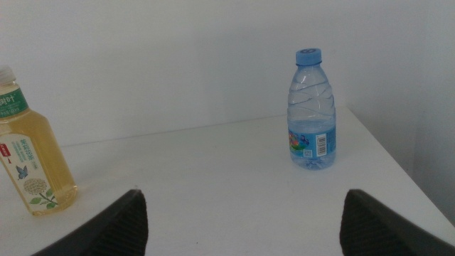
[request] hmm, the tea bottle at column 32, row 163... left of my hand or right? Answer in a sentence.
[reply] To line up with the tea bottle at column 32, row 163, the gripper must shift left.
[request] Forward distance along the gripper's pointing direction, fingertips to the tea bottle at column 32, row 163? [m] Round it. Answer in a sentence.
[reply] Looking down the gripper's axis, the fingertips are behind the tea bottle at column 32, row 163 by 0.28 metres.
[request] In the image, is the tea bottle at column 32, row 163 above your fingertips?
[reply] Yes.
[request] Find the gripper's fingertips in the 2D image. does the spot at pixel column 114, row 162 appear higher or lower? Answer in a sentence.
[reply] In the 2D image, the spot at pixel column 114, row 162 appears higher than the gripper's fingertips.
